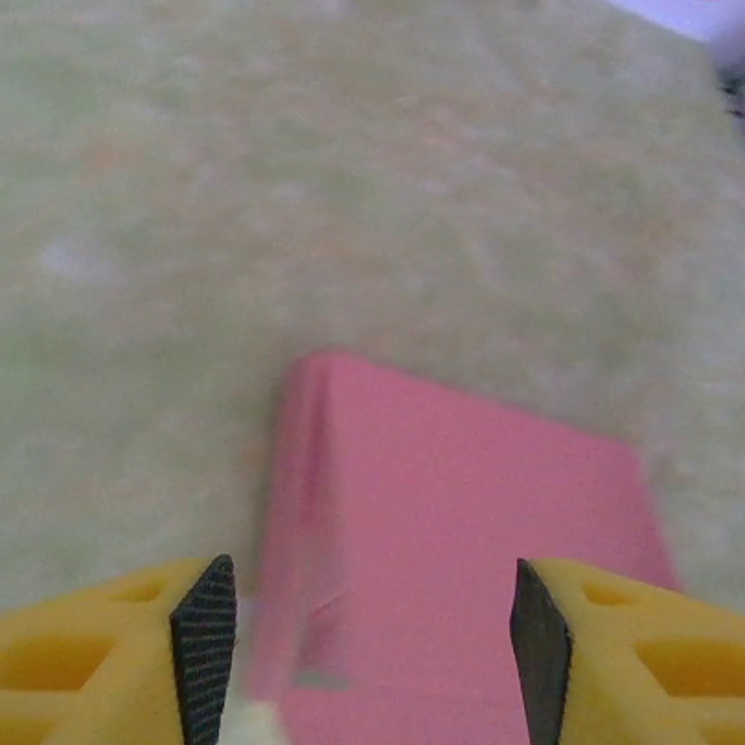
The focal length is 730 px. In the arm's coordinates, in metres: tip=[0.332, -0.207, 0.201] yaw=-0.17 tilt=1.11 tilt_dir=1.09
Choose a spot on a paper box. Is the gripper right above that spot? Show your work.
Paper box: pixel (475, 525)
Where the gripper would land: (66, 645)
Offset right in the image ≈ 0.139 m
Offset up in the image ≈ 0.050 m
Image right, in the arm's axes = (cos(yaw), sin(yaw)) = (cos(-0.17), sin(-0.17)) = (0.986, -0.169)
Image up, in the arm's axes = (-sin(yaw), cos(yaw)) = (0.169, 0.986)
Move = offset right × image right + offset up × image up = 0.139 × (0.986, -0.169) + 0.050 × (0.169, 0.986) = (0.146, 0.026) m
Goal = tip + move = (0.332, -0.207) + (0.146, 0.026) = (0.478, -0.181) m
Distance to move = √(0.146² + 0.026²) = 0.148 m
Lined up (within 0.02 m)? 0.148 ≥ 0.02, so no
